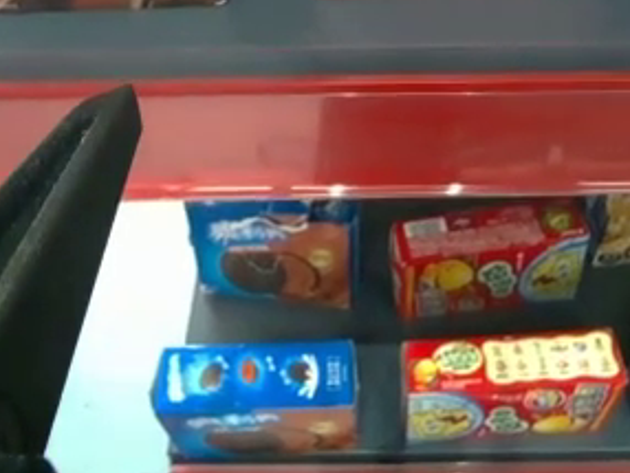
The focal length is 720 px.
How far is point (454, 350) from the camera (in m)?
0.477
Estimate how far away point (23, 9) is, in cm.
23.0
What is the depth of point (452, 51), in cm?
21.8
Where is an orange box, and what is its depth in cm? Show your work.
Position in the image: (516, 383)
Edge pixels: (407, 391), (627, 378)
Apparent size = sqrt((627 - 407)^2 + (391 - 378)^2) = 220 px
Actual size ≈ 14.2 cm
Distance = focal length * actual size / apparent size = 720 * 14.2 / 220 = 46.5 cm
